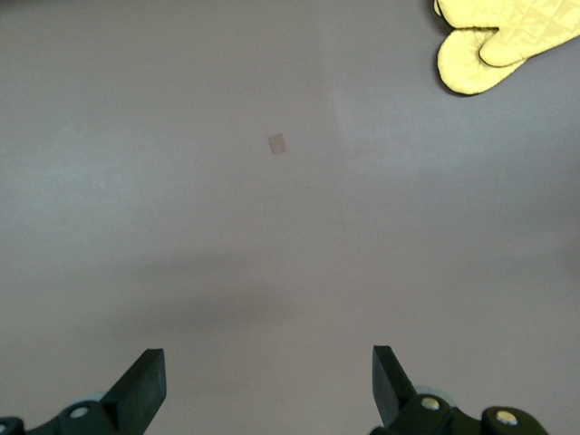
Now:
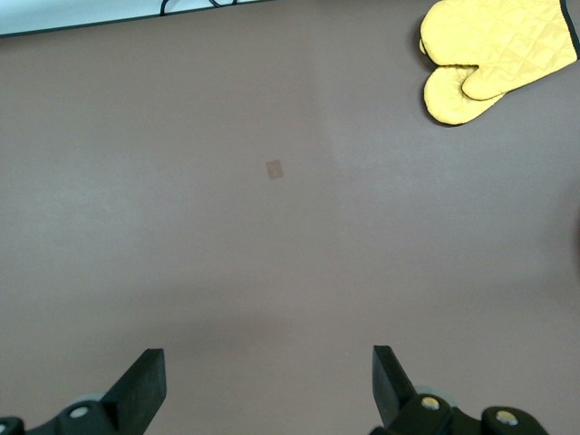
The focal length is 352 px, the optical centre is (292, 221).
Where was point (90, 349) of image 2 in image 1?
[91, 329]
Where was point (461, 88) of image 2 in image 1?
[479, 53]
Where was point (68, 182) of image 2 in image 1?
[61, 159]
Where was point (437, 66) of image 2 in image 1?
[453, 29]
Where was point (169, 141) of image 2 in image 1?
[165, 114]
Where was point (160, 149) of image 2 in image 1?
[156, 122]
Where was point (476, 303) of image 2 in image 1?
[486, 282]
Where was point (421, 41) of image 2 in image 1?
[436, 1]
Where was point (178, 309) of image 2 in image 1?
[180, 289]
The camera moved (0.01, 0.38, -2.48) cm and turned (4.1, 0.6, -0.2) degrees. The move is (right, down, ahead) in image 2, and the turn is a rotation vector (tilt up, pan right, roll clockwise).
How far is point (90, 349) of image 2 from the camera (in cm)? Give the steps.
Same point in image 1: (91, 329)
Lens distortion: small
Without the rotation = (91, 329) rotated by (-4.1, -0.6, 0.2) degrees = (81, 357)
Parallax in x = 81 − 90 = -9 px, too small to triangulate
Depth by eye ≈ 60.3 cm
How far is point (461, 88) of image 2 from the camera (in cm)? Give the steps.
Same point in image 1: (479, 53)
Lens distortion: small
Without the rotation = (479, 53) rotated by (-4.1, -0.6, 0.2) degrees = (469, 84)
Parallax in x = 469 − 461 = 8 px, too small to triangulate
Depth by eye ≈ 55.4 cm
